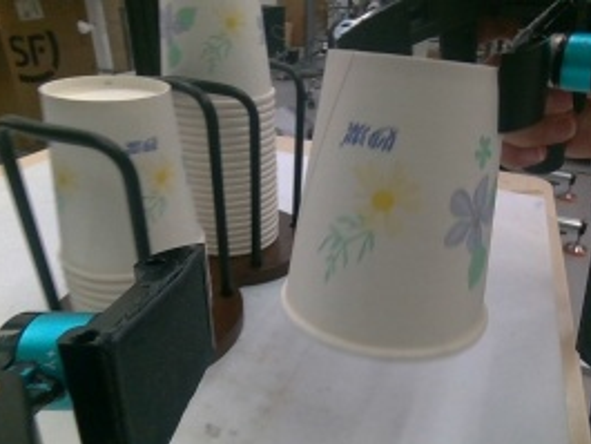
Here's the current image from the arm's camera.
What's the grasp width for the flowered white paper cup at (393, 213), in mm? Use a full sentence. A gripper closing on the flowered white paper cup at (393, 213) needs an opening of about 58 millimeters.
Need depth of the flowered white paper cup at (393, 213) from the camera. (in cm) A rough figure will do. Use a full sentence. Seen from the camera, the flowered white paper cup at (393, 213) lies at a depth of 13 centimeters.
